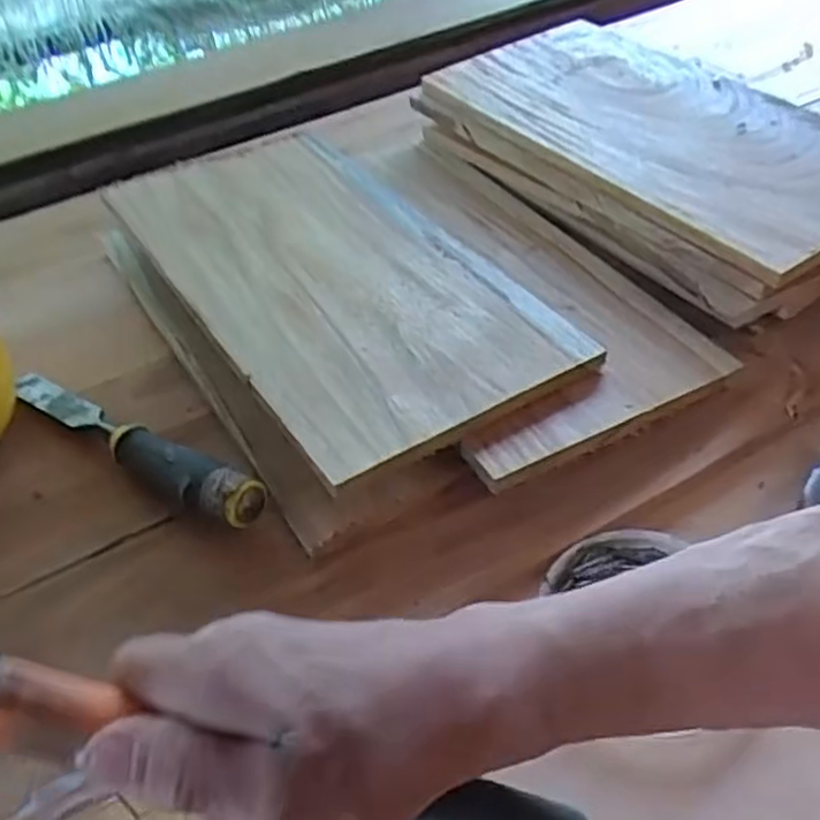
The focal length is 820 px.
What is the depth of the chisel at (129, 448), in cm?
55.5
